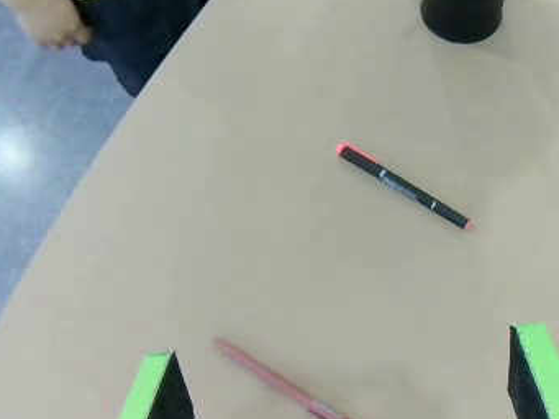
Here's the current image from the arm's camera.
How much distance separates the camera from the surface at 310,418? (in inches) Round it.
About 18 inches.
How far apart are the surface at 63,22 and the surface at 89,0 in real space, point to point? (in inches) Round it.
Close to 2 inches.
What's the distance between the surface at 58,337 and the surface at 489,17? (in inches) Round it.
That's roughly 20 inches.
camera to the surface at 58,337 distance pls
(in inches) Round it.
I'd say 21 inches.
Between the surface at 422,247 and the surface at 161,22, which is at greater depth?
The surface at 161,22 is farther.
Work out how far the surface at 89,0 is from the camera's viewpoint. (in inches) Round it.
32 inches, roughly.
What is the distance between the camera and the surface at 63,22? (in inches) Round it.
The depth is 32 inches.
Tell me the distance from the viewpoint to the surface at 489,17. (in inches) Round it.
20 inches, roughly.
